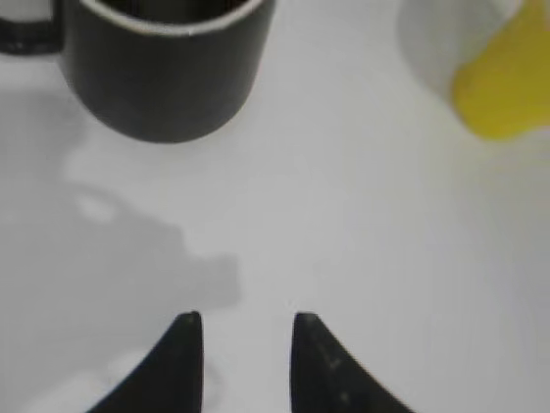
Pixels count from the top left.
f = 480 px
Lining up with the yellow paper cup at column 501, row 92 — what's the left/right and up/down move for the gripper?
A. 121mm to the left and 49mm down
B. 121mm to the left and 49mm up
C. 121mm to the right and 49mm down
D. 121mm to the right and 49mm up
D

What is the depth gap between the gripper fingertips and the yellow paper cup at column 501, row 92, along the approach direction only?
A. 136mm
B. 66mm
A

